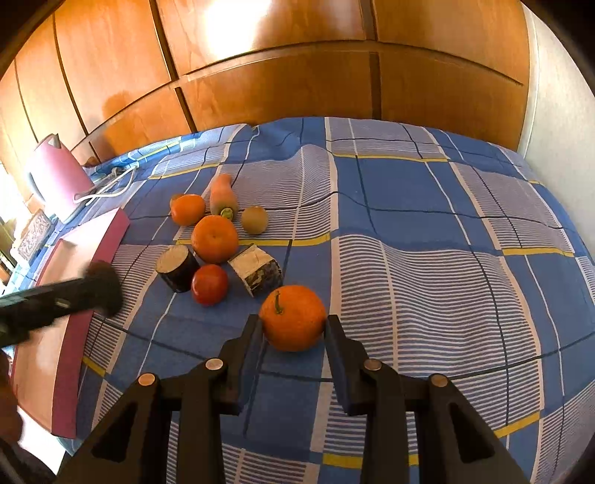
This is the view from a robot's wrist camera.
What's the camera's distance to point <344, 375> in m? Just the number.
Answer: 0.074
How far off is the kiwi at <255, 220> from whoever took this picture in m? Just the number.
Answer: 0.198
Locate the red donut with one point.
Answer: Not in this picture
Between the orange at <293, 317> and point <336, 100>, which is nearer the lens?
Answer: orange at <293, 317>
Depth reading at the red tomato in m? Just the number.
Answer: 0.152
